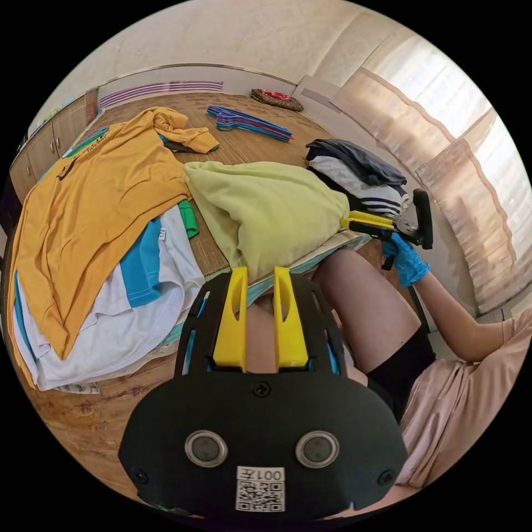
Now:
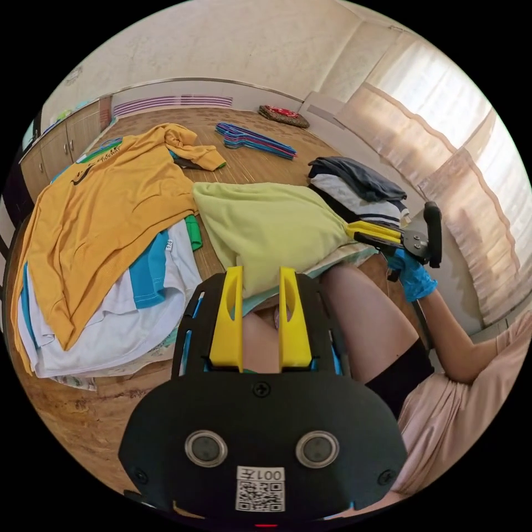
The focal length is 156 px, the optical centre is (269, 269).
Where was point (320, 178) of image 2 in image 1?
[318, 160]
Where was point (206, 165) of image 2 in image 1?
[199, 148]
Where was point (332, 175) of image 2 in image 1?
[331, 157]
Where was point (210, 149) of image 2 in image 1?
[203, 131]
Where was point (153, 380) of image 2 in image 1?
[155, 376]
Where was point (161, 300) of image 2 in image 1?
[157, 296]
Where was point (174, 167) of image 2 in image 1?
[165, 151]
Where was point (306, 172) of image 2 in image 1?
[304, 154]
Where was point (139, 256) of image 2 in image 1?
[130, 248]
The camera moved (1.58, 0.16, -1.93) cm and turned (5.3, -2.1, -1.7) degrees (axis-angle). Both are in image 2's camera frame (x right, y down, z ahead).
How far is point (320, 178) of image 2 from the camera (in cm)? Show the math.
In image 1: (318, 160)
Lens distortion: too large to triangulate
Depth by eye: about 47.9 cm
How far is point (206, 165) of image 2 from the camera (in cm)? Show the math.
In image 1: (199, 148)
Lens distortion: too large to triangulate
Depth by eye: about 39.1 cm
